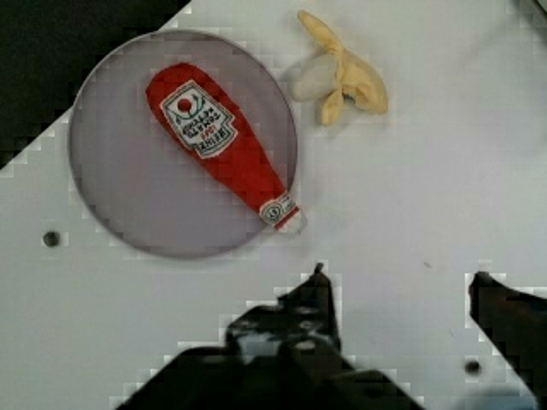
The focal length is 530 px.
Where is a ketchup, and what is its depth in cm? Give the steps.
Pixel: (217, 146)
Opposite edges: (158, 74), (305, 221)
Span in pixels = √((305 − 158)² + (221 − 74)²) = 208 px
Physical span ≈ 21.8 cm
Depth = focal length × physical span / span in pixels = 530 × 21.8 / 208 = 55.5 cm
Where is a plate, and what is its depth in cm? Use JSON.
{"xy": [118, 212], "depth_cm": 56.5}
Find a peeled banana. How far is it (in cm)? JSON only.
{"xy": [342, 77], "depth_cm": 55.5}
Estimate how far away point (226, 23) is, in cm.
56.5
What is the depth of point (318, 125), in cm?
58.2
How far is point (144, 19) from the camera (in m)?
1.319
